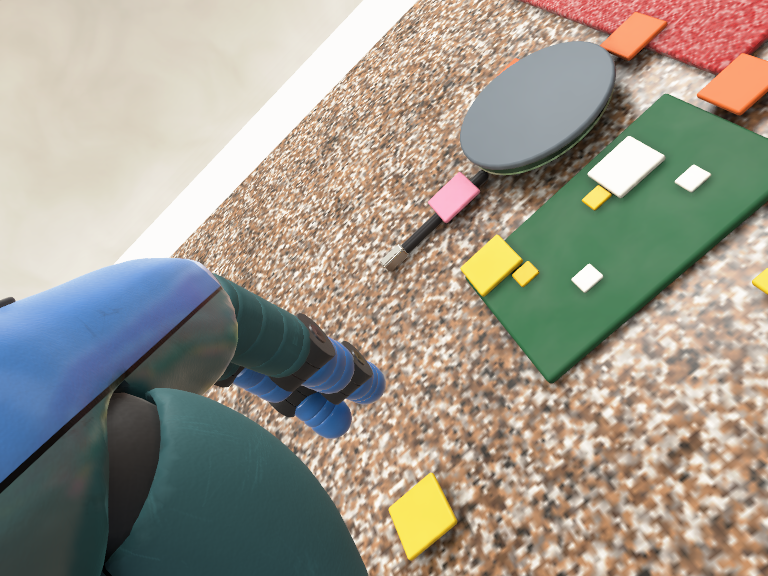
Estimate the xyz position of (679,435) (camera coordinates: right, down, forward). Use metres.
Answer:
(0.173, 0.086, 0.371)

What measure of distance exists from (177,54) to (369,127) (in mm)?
2746

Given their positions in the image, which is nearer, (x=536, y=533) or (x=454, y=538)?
(x=536, y=533)

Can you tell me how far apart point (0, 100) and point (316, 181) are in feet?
9.57

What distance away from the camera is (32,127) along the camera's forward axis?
3.15 meters

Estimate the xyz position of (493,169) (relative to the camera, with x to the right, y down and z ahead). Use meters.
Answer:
(0.098, -0.106, 0.566)

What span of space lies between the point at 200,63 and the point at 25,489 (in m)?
3.50

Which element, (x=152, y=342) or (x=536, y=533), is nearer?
(x=152, y=342)

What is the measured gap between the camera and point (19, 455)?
6.3cm

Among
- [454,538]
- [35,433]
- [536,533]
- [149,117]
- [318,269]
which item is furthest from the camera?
[149,117]

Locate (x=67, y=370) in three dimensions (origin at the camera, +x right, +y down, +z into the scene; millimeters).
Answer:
(-38, 10, 76)

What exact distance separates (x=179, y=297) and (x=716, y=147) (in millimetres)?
446

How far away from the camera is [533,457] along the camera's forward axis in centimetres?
42.4

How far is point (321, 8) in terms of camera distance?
10.761ft

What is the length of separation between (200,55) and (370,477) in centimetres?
315.5

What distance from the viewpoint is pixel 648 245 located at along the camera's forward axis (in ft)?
1.46

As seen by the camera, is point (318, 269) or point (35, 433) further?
point (318, 269)

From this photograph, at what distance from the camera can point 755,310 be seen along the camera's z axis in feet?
1.25

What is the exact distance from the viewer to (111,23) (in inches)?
118.65

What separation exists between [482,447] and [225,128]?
3294 mm

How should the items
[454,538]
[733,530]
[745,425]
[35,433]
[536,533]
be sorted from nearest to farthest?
[35,433]
[733,530]
[745,425]
[536,533]
[454,538]

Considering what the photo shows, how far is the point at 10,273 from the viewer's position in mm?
3508

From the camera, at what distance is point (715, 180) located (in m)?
0.44
